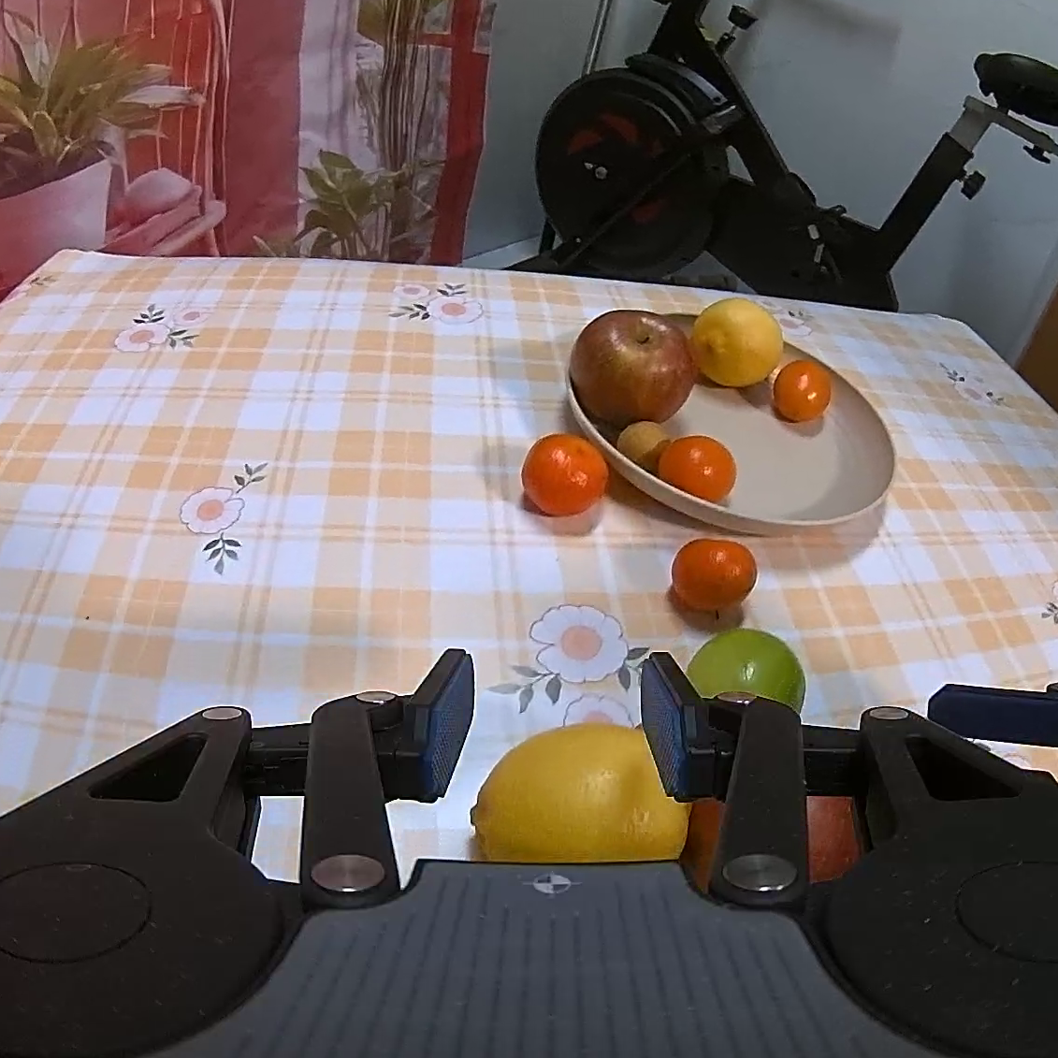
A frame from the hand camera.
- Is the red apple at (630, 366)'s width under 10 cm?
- Yes.
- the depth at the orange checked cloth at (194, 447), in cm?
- 32.5 cm.
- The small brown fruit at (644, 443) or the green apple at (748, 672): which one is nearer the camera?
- The green apple.
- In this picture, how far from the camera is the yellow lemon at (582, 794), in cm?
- 18.2 cm.
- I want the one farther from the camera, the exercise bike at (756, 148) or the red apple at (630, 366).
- The exercise bike.
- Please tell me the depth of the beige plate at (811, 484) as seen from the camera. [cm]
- 37.6 cm.
